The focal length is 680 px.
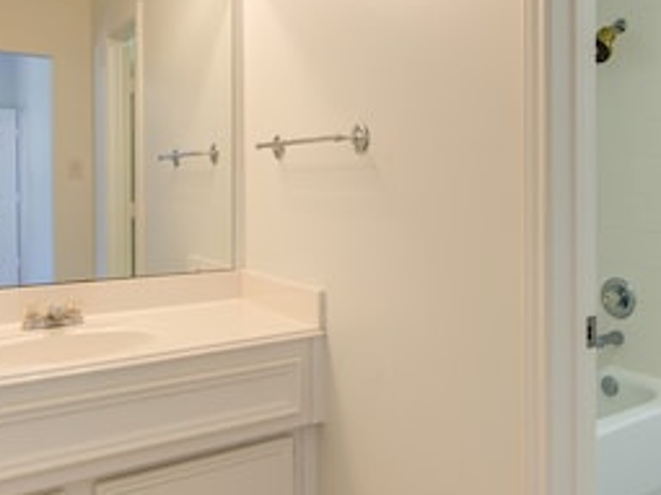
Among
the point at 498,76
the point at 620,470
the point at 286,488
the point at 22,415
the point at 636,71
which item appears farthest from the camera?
the point at 636,71

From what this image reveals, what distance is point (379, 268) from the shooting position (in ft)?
5.33

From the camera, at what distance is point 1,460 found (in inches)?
60.1

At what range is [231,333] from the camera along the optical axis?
1836 millimetres

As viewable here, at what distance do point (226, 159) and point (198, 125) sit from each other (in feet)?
0.46

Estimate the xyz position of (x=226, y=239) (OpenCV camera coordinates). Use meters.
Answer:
(-0.33, -0.04, 2.25)

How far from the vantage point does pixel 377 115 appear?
5.19 ft

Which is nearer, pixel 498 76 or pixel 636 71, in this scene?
pixel 498 76

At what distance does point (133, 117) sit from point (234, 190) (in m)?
0.38

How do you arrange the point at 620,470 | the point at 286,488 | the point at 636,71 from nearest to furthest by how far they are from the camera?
the point at 286,488
the point at 620,470
the point at 636,71

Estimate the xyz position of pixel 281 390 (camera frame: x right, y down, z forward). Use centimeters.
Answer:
(-12, 36, 184)

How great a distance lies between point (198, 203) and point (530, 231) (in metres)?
1.30

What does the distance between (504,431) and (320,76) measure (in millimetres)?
1024

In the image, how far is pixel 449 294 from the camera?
1.41 metres

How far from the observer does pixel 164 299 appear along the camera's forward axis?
2.17 metres

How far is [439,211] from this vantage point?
1.42 metres

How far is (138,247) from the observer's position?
7.10 feet

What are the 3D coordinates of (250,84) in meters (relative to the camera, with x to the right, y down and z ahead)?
(-0.25, -0.54, 2.17)

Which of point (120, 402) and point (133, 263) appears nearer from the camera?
point (120, 402)

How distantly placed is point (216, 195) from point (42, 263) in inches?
21.1

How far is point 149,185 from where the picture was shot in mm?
2169

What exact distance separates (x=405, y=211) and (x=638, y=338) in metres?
1.74

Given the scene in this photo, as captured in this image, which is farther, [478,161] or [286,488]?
[286,488]
